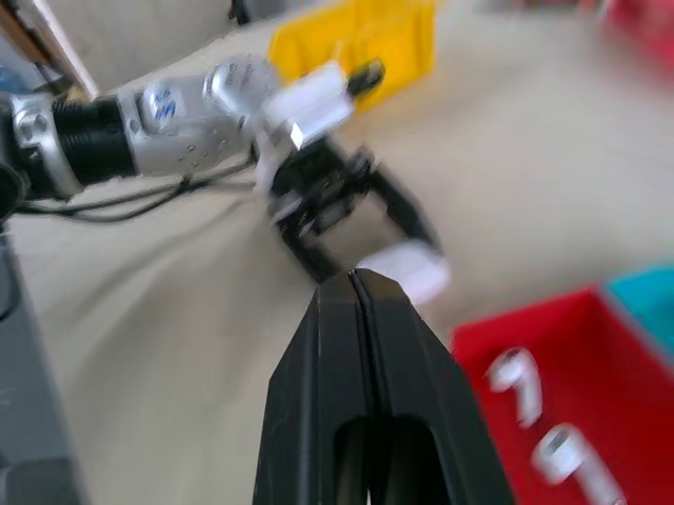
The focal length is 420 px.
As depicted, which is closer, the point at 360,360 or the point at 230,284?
the point at 360,360

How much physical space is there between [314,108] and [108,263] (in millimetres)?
233

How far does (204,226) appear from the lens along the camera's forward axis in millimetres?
353

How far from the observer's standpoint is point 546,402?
193mm

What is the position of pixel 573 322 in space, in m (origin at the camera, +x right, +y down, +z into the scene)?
(0.123, 0.037, 0.209)

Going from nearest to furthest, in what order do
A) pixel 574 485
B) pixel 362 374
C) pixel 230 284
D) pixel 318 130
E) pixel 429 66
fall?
pixel 362 374
pixel 574 485
pixel 318 130
pixel 230 284
pixel 429 66

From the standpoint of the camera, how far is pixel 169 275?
321 millimetres

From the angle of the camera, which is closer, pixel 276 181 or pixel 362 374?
pixel 362 374

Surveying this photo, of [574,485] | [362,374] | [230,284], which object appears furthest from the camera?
[230,284]

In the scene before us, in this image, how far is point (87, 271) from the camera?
345mm

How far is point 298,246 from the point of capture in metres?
0.263

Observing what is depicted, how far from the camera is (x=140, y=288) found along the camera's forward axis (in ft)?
1.042

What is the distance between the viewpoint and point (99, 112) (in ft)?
0.884

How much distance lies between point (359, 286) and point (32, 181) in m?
0.277

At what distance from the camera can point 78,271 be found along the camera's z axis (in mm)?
348

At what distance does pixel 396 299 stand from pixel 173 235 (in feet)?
1.033

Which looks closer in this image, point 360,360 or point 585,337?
point 360,360

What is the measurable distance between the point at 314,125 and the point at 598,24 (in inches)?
17.48

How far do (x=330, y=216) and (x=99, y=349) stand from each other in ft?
0.606

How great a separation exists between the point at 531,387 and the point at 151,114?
0.278 metres

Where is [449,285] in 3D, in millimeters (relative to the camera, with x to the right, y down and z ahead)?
(72, 22, 253)

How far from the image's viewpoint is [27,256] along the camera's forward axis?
382 millimetres

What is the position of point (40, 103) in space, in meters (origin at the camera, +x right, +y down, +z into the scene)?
(-0.186, -0.093, 0.261)
